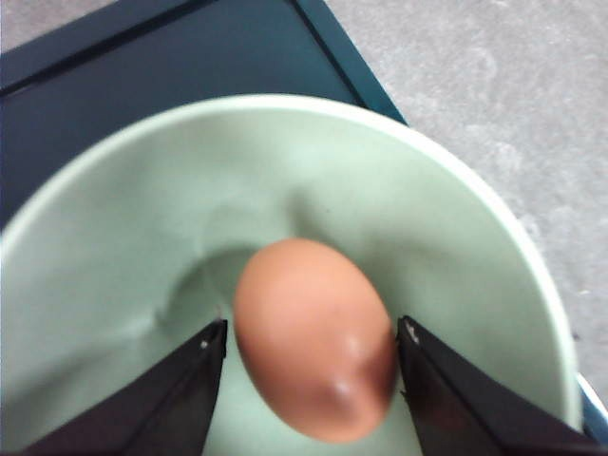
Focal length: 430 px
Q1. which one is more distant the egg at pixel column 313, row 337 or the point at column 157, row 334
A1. point at column 157, row 334

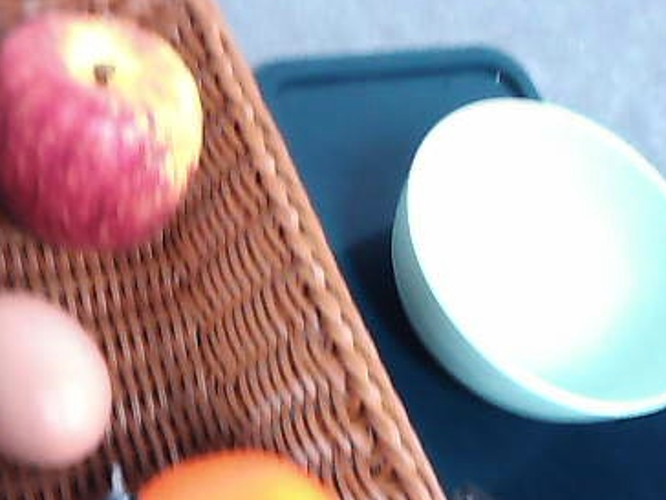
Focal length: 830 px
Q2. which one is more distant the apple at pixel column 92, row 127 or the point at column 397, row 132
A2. point at column 397, row 132

